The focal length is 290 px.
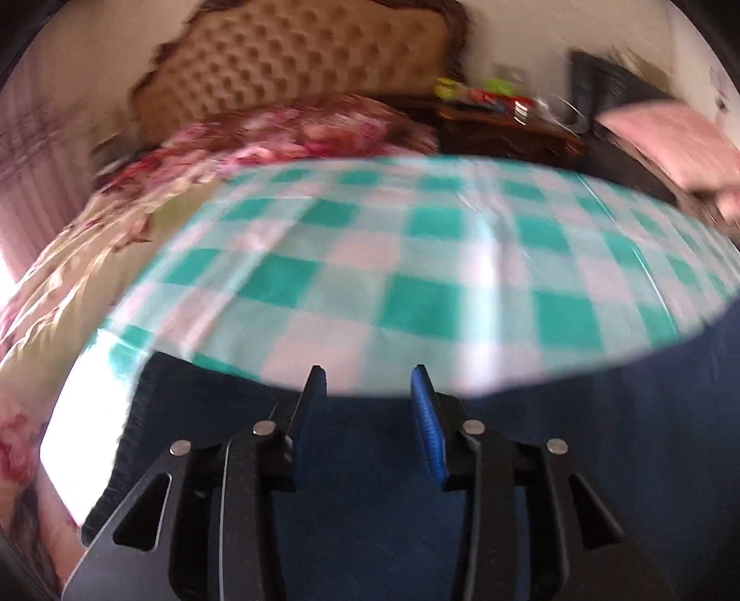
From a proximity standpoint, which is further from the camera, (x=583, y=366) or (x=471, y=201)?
(x=471, y=201)

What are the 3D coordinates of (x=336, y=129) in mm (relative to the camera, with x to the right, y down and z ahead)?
(-85, -467, 655)

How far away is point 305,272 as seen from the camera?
233mm

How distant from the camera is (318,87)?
1069 millimetres

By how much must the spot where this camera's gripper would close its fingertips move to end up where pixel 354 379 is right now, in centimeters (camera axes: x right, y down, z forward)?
(-0.8, 0.9, 3.3)

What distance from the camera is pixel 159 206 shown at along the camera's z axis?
404mm

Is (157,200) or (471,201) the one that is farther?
(157,200)

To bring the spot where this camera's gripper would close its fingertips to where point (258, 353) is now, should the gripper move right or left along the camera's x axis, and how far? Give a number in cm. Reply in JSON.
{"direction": "left", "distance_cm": 7.3}

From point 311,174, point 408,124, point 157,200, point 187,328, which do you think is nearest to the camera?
point 187,328

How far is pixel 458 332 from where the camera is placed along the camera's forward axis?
0.182 metres

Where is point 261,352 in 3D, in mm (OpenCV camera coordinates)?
(-71, 32, 178)

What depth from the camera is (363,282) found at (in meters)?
0.221

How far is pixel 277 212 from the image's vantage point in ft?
1.025

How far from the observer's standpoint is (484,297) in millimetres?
201

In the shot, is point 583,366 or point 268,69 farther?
point 268,69

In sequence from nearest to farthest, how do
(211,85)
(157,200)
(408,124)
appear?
(157,200) < (408,124) < (211,85)

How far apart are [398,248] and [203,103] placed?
173.9cm

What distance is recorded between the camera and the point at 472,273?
0.721 ft

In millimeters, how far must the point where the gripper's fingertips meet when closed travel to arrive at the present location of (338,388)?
37

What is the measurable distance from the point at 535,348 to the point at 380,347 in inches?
4.10

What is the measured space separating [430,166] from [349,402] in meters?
0.377

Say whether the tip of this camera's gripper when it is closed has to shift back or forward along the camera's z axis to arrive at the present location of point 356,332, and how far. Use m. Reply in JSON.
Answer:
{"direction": "forward", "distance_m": 0.058}

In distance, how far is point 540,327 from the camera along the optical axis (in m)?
0.176

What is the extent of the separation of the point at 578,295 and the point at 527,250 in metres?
0.066

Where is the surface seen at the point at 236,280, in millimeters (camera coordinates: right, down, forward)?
(-116, -21, 230)

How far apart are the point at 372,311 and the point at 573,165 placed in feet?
3.666

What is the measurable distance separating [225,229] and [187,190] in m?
0.278
